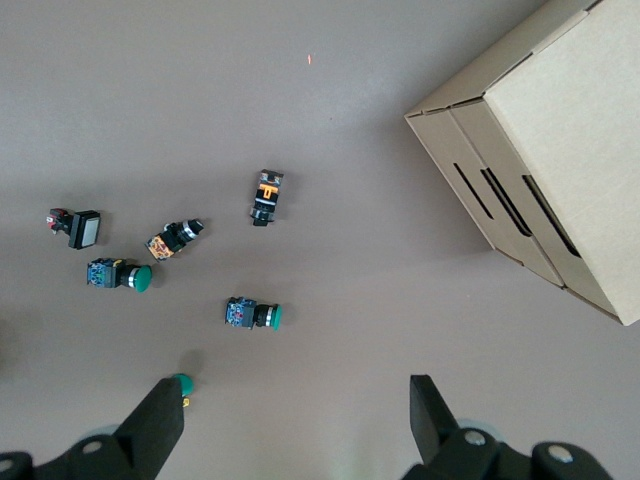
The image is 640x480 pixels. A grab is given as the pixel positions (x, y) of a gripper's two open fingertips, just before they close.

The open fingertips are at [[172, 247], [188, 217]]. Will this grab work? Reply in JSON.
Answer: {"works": false, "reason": "finger_hits_object"}

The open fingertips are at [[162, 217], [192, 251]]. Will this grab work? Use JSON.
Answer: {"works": true}

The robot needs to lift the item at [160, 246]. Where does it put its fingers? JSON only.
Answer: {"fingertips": [[163, 218], [191, 250]]}

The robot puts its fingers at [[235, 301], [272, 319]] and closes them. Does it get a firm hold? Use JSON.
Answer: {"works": false, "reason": "too_narrow"}

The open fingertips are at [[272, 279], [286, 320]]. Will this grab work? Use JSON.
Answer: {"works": false, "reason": "slips"}

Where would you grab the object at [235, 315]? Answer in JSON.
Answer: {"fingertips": [[250, 291], [257, 329]]}

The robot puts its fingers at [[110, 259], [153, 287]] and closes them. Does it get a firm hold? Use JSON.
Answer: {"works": false, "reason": "finger_hits_object"}

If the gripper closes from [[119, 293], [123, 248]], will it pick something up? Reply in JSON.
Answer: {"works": true}

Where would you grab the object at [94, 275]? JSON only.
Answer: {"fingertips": [[122, 289], [124, 252]]}

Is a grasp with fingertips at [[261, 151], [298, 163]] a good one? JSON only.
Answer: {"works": false, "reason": "misses"}

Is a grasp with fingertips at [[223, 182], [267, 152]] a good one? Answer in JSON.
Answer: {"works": false, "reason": "misses"}

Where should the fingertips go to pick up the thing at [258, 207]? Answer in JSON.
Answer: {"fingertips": [[250, 194], [284, 203]]}

